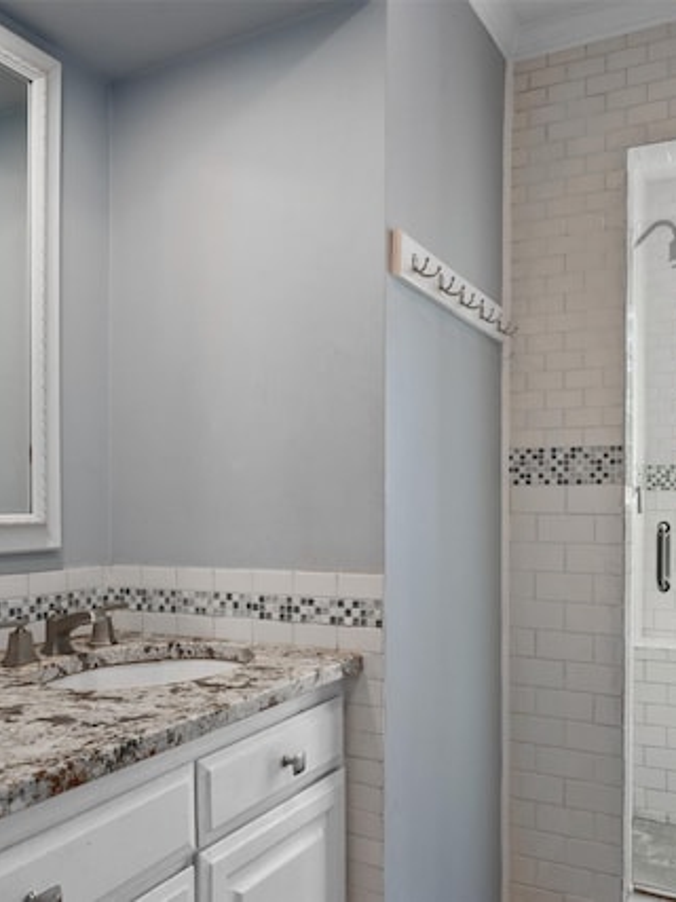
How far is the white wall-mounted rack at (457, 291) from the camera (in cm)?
201.4
